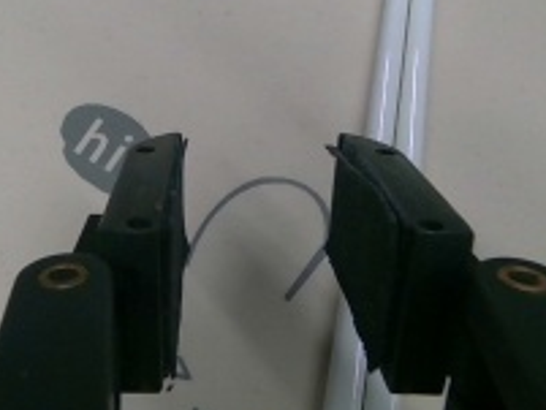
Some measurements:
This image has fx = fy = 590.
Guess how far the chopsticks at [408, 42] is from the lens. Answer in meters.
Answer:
0.148
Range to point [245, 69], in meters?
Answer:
0.144
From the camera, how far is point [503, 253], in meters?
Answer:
0.137
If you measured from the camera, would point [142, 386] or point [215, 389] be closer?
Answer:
point [142, 386]
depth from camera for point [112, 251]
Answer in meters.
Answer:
0.074
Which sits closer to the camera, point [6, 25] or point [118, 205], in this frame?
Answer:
point [118, 205]
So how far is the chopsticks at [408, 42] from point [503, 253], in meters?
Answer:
0.055
